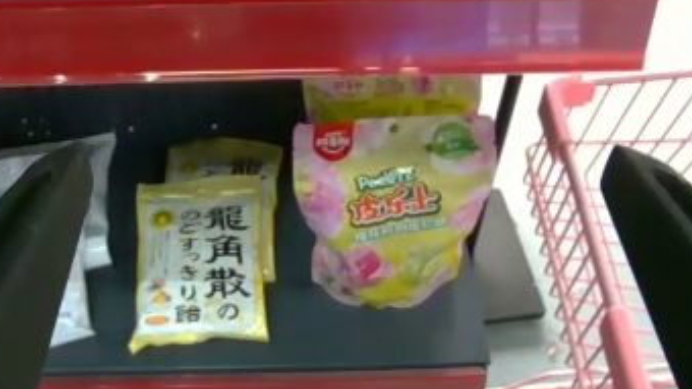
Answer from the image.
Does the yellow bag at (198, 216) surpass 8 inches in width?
No

